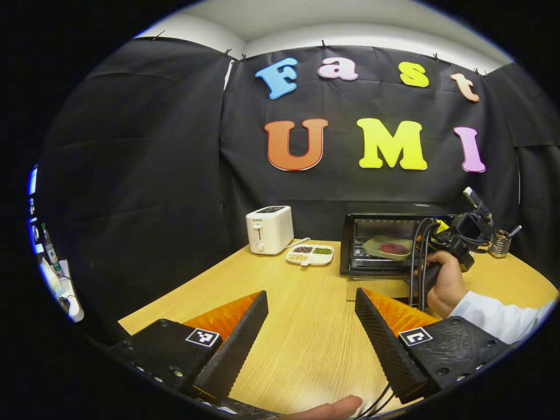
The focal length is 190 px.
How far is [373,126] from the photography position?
692 mm

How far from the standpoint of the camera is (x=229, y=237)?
957 millimetres

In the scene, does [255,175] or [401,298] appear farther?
[255,175]

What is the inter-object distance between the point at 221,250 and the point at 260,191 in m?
0.393

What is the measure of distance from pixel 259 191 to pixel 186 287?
590 mm

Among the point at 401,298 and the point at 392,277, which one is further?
the point at 392,277

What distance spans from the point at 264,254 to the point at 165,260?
1.473 feet

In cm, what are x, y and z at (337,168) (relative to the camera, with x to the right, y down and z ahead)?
(24.7, -20.7, 77.0)

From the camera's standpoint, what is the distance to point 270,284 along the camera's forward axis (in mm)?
434

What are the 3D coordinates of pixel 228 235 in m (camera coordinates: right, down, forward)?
(-0.273, 0.152, 0.951)

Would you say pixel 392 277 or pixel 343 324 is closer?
pixel 343 324

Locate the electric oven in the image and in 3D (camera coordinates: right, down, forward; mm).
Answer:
(377, 245), at (282, 118, 481)

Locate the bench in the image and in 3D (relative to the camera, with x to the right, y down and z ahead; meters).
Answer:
(303,350), at (0.023, 0.248, 0.211)

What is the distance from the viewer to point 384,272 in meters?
0.399

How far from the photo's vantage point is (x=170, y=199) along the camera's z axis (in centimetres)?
68.6

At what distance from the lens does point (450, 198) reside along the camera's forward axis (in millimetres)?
585

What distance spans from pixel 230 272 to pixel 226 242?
44.3 centimetres

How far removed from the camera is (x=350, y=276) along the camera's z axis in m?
0.432

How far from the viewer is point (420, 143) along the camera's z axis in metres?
0.624
